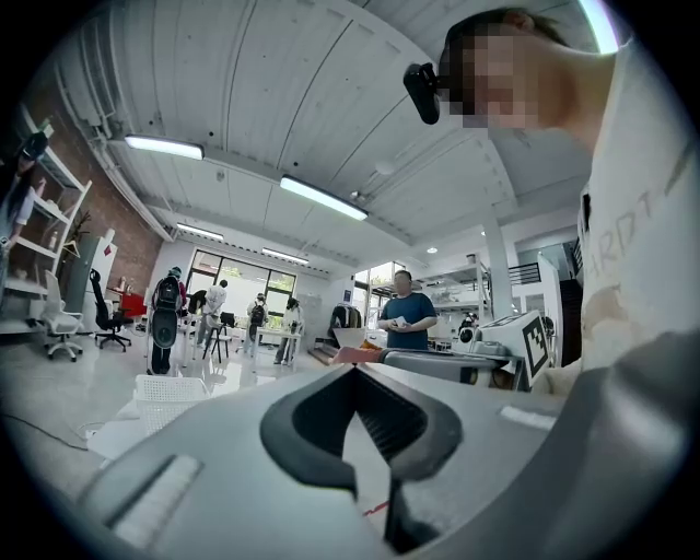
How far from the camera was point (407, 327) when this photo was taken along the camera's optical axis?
4.705 feet

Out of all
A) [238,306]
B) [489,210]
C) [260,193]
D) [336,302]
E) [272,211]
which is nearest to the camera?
[489,210]

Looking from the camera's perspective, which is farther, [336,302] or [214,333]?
[336,302]

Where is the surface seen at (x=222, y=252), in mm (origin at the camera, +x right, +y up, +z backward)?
(-4213, 974, -4532)

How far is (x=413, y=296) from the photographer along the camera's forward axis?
161.6cm

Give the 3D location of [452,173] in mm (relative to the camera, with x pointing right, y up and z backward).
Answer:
(1211, 1310, -1589)

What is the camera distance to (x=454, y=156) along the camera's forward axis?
1.377m

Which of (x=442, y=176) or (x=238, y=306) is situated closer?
(x=442, y=176)

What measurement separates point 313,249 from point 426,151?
129.48 inches

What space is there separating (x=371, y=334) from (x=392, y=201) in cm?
224.3

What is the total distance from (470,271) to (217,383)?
367.4 centimetres

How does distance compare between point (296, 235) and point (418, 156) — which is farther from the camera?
point (296, 235)

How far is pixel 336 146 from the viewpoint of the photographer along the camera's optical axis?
151.9 centimetres

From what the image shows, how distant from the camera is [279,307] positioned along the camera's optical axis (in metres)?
5.502

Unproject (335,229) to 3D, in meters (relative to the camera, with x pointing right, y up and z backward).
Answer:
(-0.335, 1.079, -3.260)

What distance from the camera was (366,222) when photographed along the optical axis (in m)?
2.573

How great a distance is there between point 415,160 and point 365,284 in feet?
18.029

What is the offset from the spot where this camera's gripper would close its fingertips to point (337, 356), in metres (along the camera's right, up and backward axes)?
(-0.163, -0.758, -1.592)

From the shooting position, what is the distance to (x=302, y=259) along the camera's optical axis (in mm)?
4146

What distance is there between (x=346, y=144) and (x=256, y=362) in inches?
159.54

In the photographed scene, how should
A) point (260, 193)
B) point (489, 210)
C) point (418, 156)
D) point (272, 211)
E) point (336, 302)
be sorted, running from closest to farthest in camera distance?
point (418, 156)
point (489, 210)
point (260, 193)
point (272, 211)
point (336, 302)

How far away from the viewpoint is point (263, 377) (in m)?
2.344

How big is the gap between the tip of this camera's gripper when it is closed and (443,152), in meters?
2.140

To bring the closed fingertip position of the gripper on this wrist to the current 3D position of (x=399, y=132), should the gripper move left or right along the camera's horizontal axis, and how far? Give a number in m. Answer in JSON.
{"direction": "right", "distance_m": 0.471}

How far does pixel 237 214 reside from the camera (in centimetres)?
294.1

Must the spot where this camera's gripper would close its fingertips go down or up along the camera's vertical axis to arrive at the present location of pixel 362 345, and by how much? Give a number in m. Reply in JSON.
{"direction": "down", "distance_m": 0.662}

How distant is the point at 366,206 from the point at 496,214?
76.74 inches
